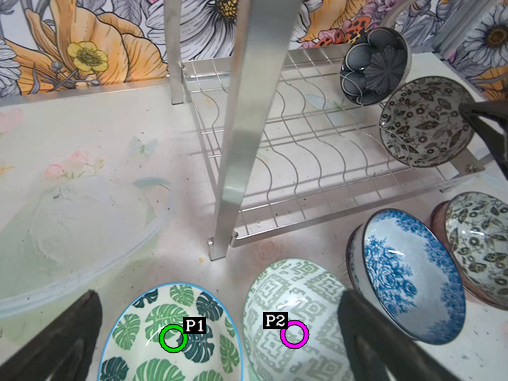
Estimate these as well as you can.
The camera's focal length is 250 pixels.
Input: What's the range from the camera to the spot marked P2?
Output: 26.9 cm
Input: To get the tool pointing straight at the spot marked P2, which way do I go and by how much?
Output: 8.2 cm right, then 18.7 cm down
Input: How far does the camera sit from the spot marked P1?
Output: 25.8 cm
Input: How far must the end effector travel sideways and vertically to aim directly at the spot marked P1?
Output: 4.9 cm left, then 17.9 cm down
